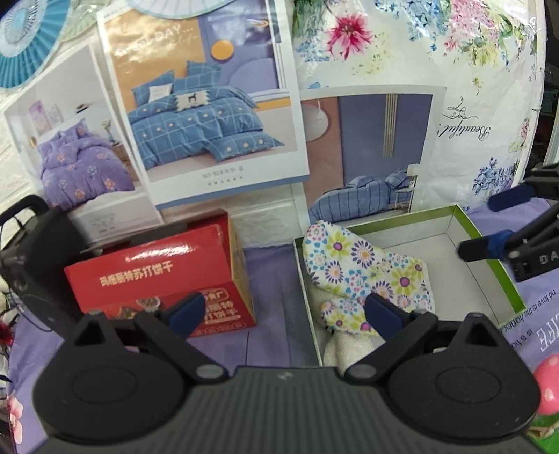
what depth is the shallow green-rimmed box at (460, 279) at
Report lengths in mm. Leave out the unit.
336
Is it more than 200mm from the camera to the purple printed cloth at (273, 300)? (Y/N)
Y
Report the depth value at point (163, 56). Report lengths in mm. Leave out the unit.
207
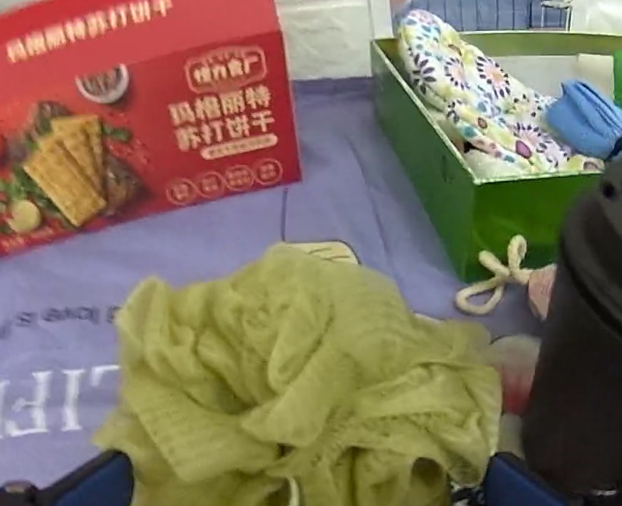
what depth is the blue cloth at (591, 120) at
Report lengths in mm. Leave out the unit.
330
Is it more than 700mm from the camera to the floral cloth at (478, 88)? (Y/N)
N
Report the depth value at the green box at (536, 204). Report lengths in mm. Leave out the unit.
256
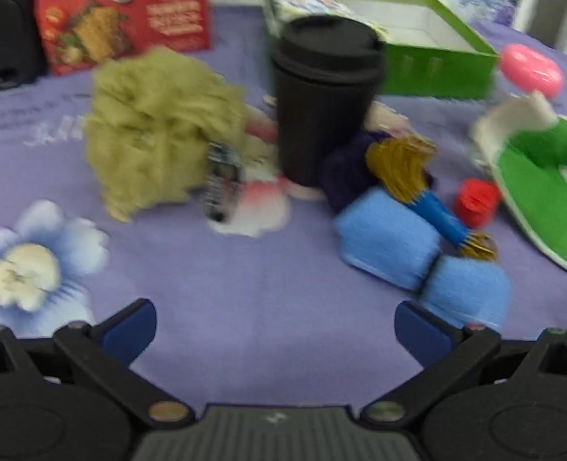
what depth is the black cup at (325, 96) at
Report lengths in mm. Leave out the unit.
223
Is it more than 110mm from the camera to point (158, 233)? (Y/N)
Y
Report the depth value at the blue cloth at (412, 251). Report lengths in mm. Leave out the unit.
214
